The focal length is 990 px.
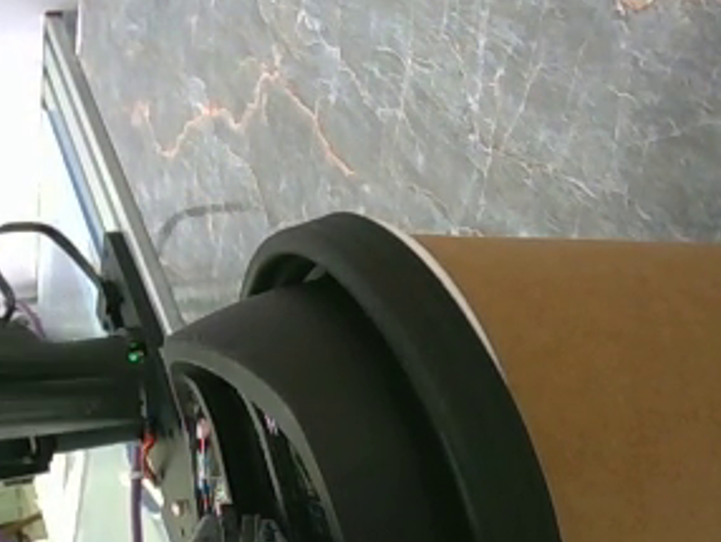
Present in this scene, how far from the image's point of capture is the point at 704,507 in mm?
125

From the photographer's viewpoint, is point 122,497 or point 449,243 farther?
point 122,497

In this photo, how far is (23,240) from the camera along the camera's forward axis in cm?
86.3

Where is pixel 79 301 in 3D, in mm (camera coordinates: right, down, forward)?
(-212, 23, 731)

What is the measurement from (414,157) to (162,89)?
0.802 feet

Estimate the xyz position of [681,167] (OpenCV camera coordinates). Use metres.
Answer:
(0.064, -0.020, 0.208)

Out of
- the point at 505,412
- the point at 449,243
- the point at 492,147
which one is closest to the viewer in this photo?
the point at 505,412

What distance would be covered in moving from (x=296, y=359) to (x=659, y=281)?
0.06 metres

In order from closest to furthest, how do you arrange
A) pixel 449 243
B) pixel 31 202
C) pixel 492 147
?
pixel 449 243, pixel 492 147, pixel 31 202

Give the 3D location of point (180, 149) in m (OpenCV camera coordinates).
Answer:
(-0.089, -0.059, 0.490)

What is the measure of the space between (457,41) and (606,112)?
0.06 m

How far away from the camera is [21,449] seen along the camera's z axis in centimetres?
47.1

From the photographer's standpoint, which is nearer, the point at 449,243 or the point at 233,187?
the point at 449,243

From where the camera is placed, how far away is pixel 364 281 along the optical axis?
0.408 ft

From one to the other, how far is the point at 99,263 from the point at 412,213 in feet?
1.28

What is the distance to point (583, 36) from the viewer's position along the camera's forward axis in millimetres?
230

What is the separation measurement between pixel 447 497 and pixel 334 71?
0.797ft

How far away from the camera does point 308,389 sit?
0.12 m

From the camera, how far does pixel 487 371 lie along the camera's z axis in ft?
0.38

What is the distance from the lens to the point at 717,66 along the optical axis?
0.20 meters

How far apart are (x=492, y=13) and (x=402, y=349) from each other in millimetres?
161

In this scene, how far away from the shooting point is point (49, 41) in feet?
2.39
